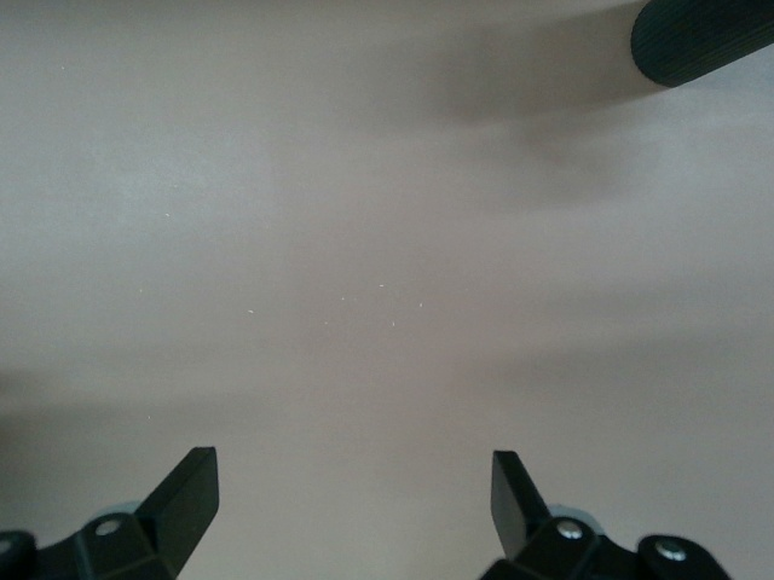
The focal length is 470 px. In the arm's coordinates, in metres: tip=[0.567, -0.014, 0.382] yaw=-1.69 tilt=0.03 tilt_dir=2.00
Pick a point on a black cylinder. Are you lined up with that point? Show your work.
Black cylinder: pixel (708, 42)
Spot straight below the gripper: (384, 301)
Offset right in the picture: about 0.268 m
Offset up in the picture: about 0.229 m
Picture right, in the arm's axes = (cos(yaw), sin(yaw)) = (cos(-1.69), sin(-1.69)) = (-0.119, -0.993)
Picture up, in the arm's axes = (-sin(yaw), cos(yaw)) = (0.993, -0.119)
Move = offset right * picture right + offset up * picture up = 0.268 * (-0.119, -0.993) + 0.229 * (0.993, -0.119) = (0.196, -0.293) m
Target = tip + move = (0.567, -0.014) + (0.196, -0.293) = (0.763, -0.307) m
Distance to move = sqrt(0.196^2 + (-0.293)^2) = 0.353 m
Lined up (within 0.02 m)? 0.353 >= 0.02, so no
